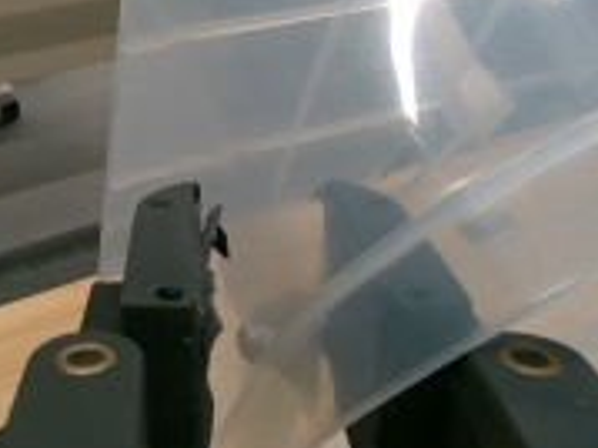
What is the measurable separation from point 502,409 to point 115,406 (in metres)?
0.035

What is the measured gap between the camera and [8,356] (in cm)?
40.2

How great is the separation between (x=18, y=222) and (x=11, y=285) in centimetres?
20.5

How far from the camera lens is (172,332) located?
7.9 centimetres

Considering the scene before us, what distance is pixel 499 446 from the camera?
0.230ft

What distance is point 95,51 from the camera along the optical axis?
1.391m

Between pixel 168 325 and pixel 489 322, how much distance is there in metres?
0.034

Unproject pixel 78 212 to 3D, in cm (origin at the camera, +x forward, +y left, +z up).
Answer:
(153.9, 48.3, 2.5)

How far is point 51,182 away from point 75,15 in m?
0.449

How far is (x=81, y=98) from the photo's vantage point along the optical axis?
1.964 m

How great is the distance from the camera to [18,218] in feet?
4.935

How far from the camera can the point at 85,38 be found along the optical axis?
1.365m

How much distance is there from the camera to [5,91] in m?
1.793

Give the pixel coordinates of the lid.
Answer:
[549, 138]

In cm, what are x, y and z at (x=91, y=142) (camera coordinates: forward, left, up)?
(177.1, 52.2, 20.6)
